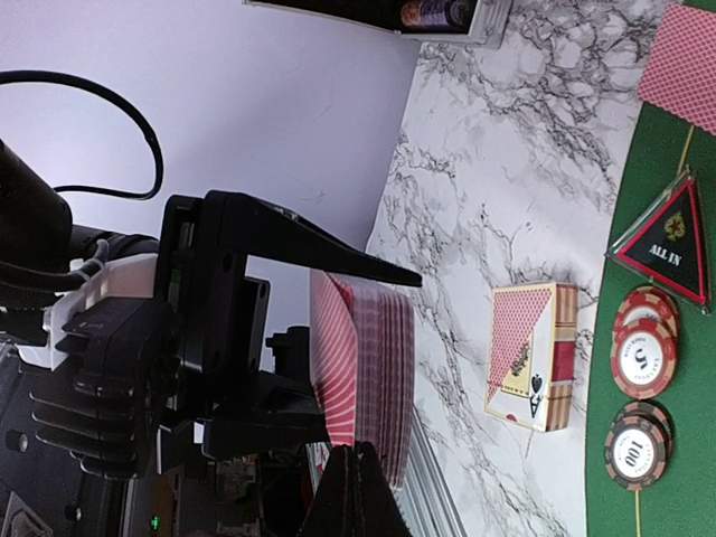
Question: When you look at this picture and think about how far things are from the camera, which would you say is nearer, the spot at [252, 311] or the spot at [533, 323]?
Answer: the spot at [252, 311]

Question: When you look at this picture and think about how far things are from the camera, which would you say is nearer, the spot at [562, 201] or the spot at [604, 440]?
Answer: the spot at [604, 440]

Question: When you look at this picture and think about how far things are from the camera, which would you say is nearer, the spot at [247, 198] or the spot at [563, 344]?
Answer: the spot at [247, 198]

Question: Distance of the spot at [490, 56] from the lens?
Answer: around 12.1 inches

Question: Based on this photo, what's the distance between the spot at [563, 344] and the spot at [247, 198]?
Answer: around 7.5 inches

